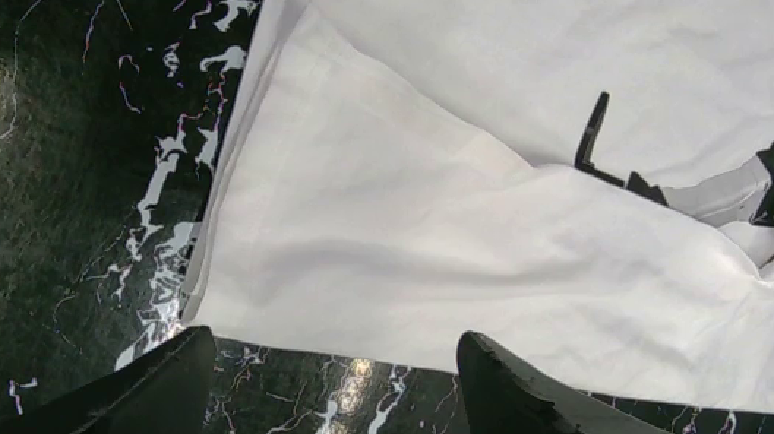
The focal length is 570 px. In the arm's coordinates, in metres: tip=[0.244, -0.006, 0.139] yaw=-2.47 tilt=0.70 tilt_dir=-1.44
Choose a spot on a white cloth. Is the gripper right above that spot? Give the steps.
White cloth: pixel (381, 230)
Spot straight below the gripper: (232, 241)
Gap right in the picture: about 0.074 m
Gap up in the picture: about 0.000 m
Picture right, in the arm's axes = (cos(yaw), sin(yaw)) = (cos(-2.47), sin(-2.47)) = (-0.783, -0.622)
Picture up, in the arm's axes = (-sin(yaw), cos(yaw)) = (0.622, -0.783)
Move = gap right * picture right + gap up * picture up = 0.074 * (-0.783, -0.622) + 0.000 * (0.622, -0.783) = (-0.058, -0.046) m
New position = tip + move = (0.244, -0.006) + (-0.058, -0.046) = (0.186, -0.052) m
Distance to move = sqrt((-0.058)^2 + (-0.046)^2) = 0.074 m
Lined up (within 0.02 m)? 0.074 >= 0.02, so no
